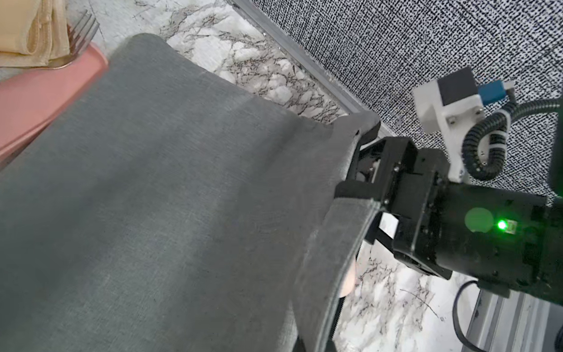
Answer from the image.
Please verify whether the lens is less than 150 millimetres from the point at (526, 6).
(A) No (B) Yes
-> A
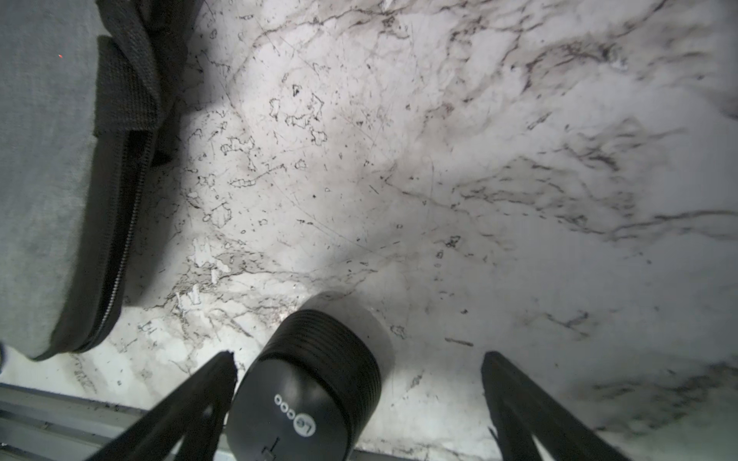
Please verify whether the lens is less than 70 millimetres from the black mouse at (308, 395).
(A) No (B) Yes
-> A
